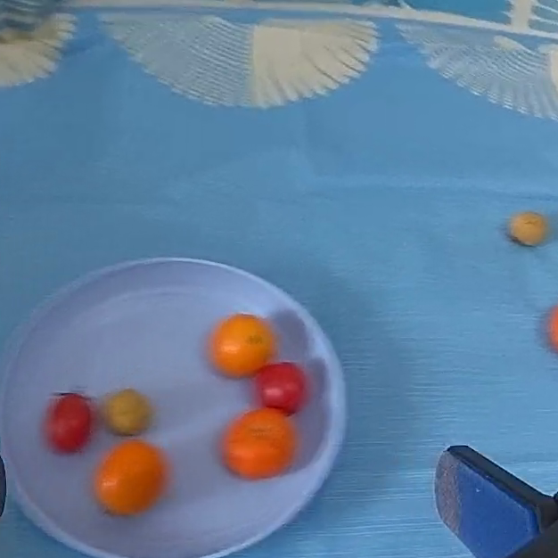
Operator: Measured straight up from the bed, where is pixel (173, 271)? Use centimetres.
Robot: 1.6
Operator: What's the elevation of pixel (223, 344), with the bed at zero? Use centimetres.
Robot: 2.2
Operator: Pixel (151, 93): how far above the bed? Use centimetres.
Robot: 0.0
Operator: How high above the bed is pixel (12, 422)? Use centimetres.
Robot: 1.7
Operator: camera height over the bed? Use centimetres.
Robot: 34.7
